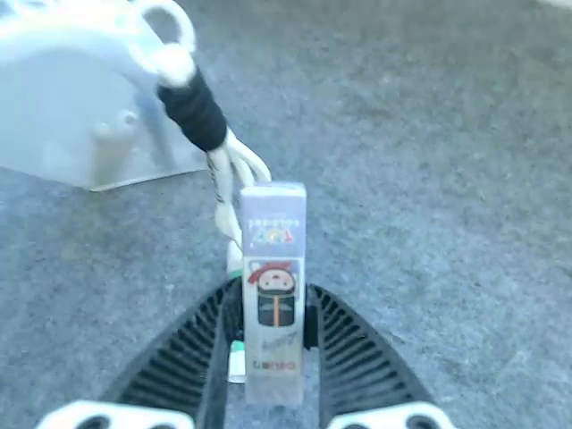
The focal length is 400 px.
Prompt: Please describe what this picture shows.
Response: Black ribbed gripper fingers hold a small, pale rectangular item decorated with a cartoon figure above a grey surface, with a white cord and a translucent container behind it.

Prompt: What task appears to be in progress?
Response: Picking up a small object

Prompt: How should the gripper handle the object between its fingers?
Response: It should maintain a gentle but secure grip on the sides of the object so that it neither slips nor is crushed.

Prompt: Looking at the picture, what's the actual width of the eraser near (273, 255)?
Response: About 0.7 inches

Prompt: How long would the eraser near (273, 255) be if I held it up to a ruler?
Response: About 2.6 inches

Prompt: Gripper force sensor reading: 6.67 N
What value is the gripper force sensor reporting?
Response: The gripper force sensor is reporting 6.67 N.

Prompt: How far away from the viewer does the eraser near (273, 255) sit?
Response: About 4.3 inches

